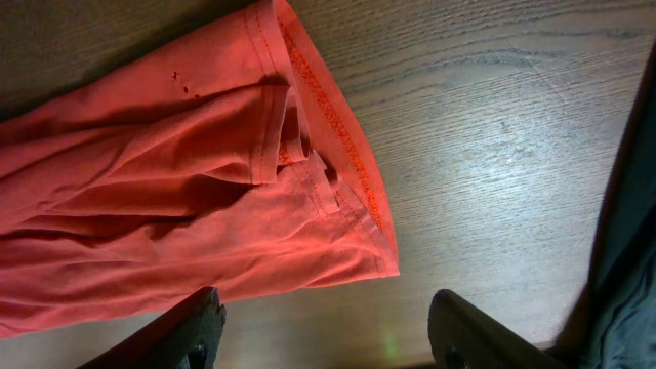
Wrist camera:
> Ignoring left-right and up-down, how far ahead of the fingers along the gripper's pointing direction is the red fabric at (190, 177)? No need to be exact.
roughly 12 cm
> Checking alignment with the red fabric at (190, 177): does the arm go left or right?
left
